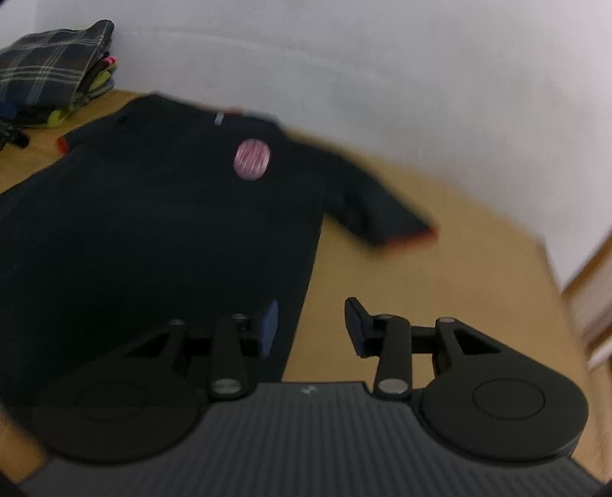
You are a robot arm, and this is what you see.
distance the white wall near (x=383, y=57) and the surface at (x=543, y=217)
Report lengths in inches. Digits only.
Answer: 17.9
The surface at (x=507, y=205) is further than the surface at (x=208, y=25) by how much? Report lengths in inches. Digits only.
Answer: 4.7
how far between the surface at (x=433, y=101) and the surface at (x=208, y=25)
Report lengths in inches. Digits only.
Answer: 15.9
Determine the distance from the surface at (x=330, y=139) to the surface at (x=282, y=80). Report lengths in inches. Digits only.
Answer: 5.2
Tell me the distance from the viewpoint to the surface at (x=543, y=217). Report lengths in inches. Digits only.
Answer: 18.3
